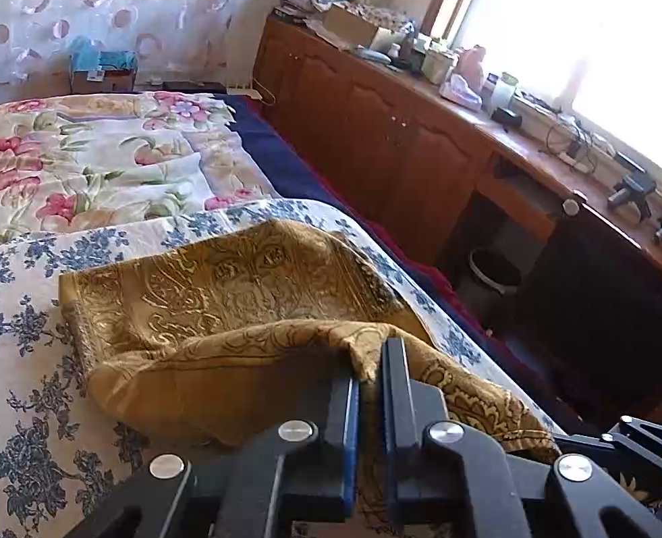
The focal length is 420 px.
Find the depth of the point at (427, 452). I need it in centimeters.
7.6
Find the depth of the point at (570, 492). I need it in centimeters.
5.9
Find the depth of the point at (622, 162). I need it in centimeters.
115.5
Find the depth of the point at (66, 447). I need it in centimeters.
20.5
